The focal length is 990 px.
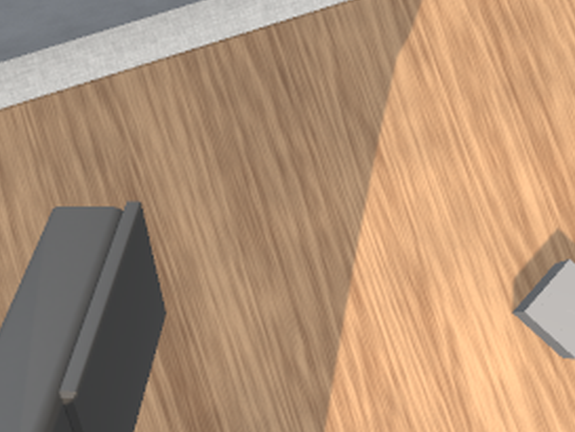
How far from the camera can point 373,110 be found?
1.505ft

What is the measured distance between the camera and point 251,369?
449 mm

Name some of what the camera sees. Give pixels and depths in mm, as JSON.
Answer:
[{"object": "block", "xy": [567, 310], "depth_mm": 414}]

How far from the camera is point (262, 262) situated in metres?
0.45

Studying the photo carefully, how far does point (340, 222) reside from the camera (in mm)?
454

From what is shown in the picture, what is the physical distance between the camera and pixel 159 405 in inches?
17.70

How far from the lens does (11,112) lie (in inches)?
18.41
